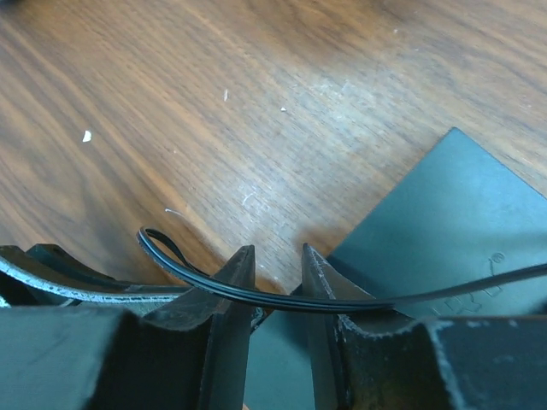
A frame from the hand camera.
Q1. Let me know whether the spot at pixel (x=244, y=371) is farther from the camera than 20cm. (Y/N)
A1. N.

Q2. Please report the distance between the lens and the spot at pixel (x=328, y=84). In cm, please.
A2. 16.7cm.

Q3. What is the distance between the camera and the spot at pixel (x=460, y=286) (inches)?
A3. 4.9in.

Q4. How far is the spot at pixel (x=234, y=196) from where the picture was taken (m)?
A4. 0.190m.

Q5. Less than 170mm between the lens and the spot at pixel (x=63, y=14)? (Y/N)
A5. N.

